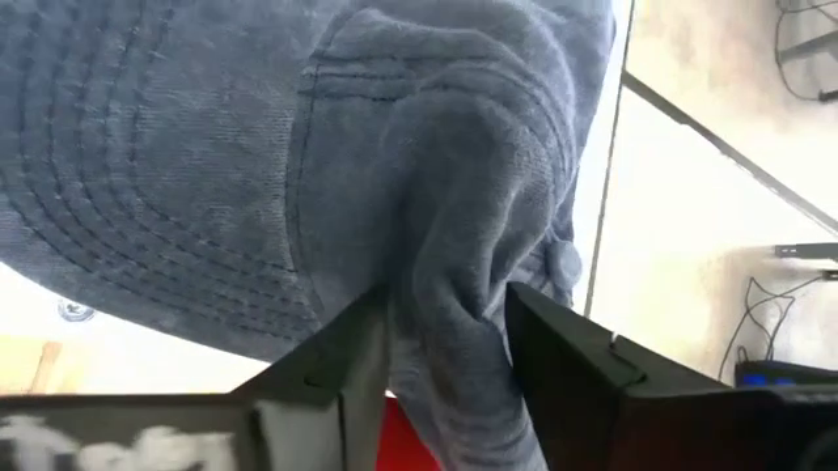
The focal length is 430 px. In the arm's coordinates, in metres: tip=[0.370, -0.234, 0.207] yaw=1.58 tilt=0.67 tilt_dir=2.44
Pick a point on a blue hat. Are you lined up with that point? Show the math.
Blue hat: pixel (432, 196)
Going straight down, the gripper lands at: (457, 303)
Offset right in the picture: about -0.016 m
Offset up in the picture: about 0.023 m
Picture right, in the arm's axes = (cos(yaw), sin(yaw)) = (cos(1.58), sin(1.58)) = (-0.009, 1.000)
Picture up, in the arm's axes = (-sin(yaw), cos(yaw)) = (-1.000, -0.009)
Move = offset right * picture right + offset up * picture up = -0.016 * (-0.009, 1.000) + 0.023 * (-1.000, -0.009) = (-0.023, -0.016) m
Target = tip + move = (0.370, -0.234) + (-0.023, -0.016) = (0.347, -0.250) m
Distance to move = sqrt((-0.023)^2 + (-0.016)^2) = 0.028 m
Lined up (within 0.02 m)? 0.028 >= 0.02, so no
